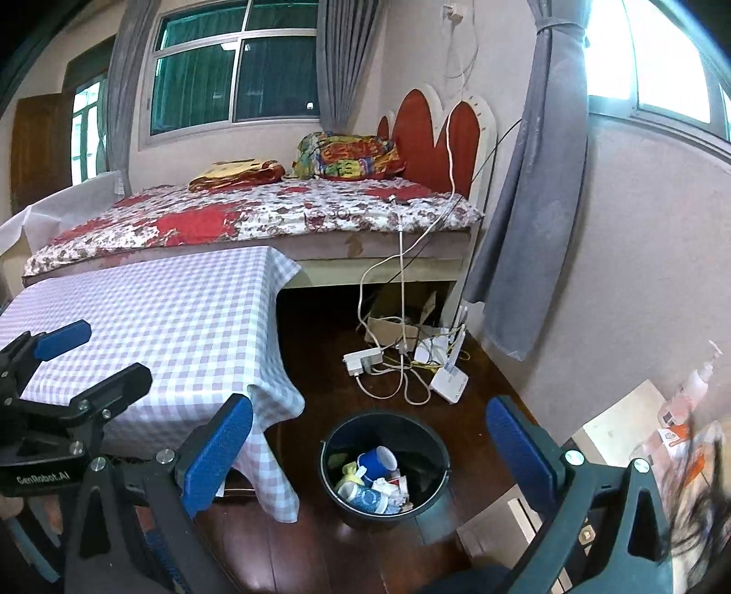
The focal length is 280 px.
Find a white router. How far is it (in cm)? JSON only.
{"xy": [450, 382], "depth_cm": 92.0}
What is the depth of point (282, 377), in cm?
47.4
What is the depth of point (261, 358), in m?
0.399
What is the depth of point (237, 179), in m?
1.199
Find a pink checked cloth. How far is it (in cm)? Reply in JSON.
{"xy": [159, 311], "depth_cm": 45.7}
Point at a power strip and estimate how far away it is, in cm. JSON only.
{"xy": [362, 361], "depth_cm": 96.4}
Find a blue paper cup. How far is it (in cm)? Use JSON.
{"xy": [377, 462], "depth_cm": 56.6}
